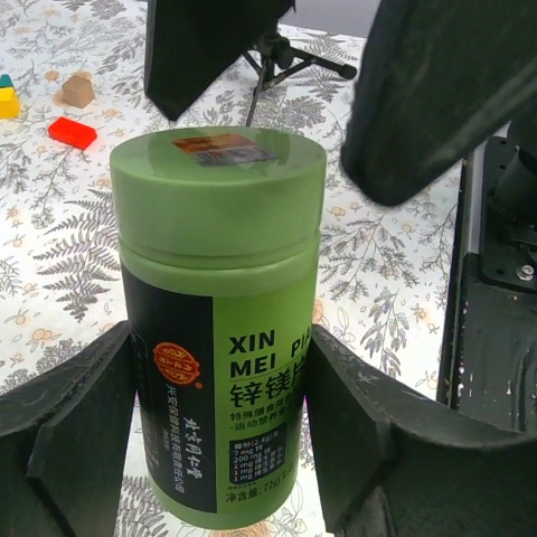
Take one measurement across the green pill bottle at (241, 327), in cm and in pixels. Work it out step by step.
True size ≈ 4.4 cm
Edge pixels: (131, 327), (309, 327)
Apparent size = 309 - 131 = 178 px
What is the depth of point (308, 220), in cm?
10.4
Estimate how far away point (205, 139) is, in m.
0.12
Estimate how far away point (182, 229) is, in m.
0.10
